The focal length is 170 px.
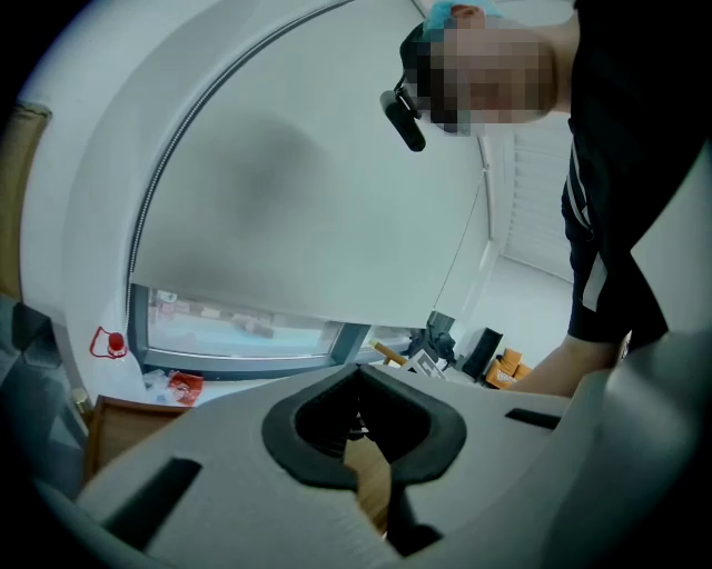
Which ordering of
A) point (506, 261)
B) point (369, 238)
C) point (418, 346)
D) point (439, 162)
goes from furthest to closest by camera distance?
point (506, 261) > point (418, 346) > point (439, 162) > point (369, 238)

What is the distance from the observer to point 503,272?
3.108m

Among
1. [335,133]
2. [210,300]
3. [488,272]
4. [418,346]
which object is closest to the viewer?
[210,300]

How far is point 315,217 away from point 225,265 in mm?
268

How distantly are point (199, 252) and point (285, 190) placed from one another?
0.252m

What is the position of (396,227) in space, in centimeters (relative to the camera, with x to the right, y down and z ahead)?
(18.2, -24.3, 70.2)

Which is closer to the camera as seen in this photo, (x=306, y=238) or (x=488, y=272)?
(x=306, y=238)

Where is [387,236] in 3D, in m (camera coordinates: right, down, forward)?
(0.137, -0.196, 0.682)

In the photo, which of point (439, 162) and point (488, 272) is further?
point (488, 272)

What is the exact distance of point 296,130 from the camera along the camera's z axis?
326 mm

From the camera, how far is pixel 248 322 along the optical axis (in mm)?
701

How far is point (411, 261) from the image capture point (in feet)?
2.874

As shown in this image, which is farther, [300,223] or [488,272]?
[488,272]

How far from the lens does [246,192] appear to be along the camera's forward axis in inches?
12.51

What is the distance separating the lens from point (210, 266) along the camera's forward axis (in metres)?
0.318

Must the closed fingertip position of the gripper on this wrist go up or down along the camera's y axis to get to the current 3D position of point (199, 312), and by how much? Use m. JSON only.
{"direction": "down", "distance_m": 0.071}

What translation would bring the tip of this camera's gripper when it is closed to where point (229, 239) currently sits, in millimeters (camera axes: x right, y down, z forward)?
(-297, -154, 220)

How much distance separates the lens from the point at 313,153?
14.88 inches

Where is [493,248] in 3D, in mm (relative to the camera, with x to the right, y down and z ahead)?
(2750, -684, 2746)

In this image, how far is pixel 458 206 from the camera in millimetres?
1124

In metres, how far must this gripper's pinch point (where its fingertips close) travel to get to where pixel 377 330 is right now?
1.281

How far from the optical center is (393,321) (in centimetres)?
96.9

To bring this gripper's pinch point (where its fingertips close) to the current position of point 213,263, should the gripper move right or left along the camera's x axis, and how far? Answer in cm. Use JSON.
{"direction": "left", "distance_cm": 33.6}

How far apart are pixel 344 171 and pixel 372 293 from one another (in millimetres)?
494

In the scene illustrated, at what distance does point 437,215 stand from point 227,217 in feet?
3.390

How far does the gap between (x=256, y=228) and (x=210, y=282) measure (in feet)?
0.564

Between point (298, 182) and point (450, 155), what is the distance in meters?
1.027
